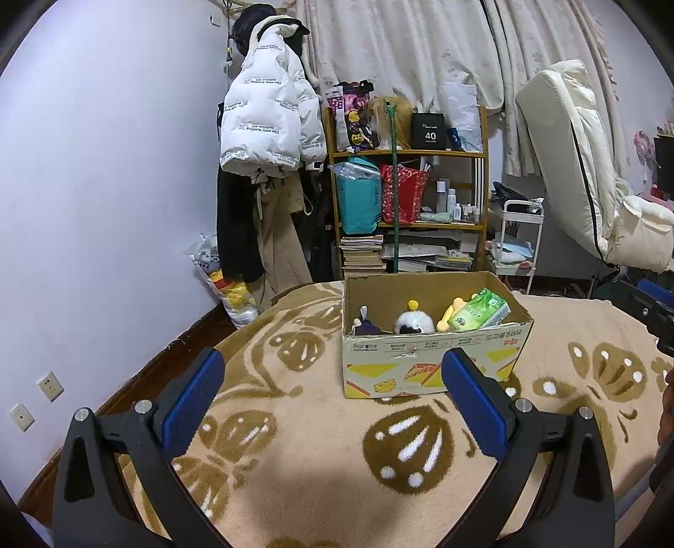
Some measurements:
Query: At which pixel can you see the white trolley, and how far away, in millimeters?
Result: column 516, row 244, 945 millimetres
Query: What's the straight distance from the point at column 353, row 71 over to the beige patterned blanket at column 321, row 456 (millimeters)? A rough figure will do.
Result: 1451
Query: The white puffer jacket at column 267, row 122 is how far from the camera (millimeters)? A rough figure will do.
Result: 726
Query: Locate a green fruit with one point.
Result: No green fruit in this image.
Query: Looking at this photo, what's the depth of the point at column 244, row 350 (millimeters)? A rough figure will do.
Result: 459
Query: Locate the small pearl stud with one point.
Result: Small pearl stud not visible.
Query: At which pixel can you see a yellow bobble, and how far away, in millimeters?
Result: column 413, row 305, 392 millimetres
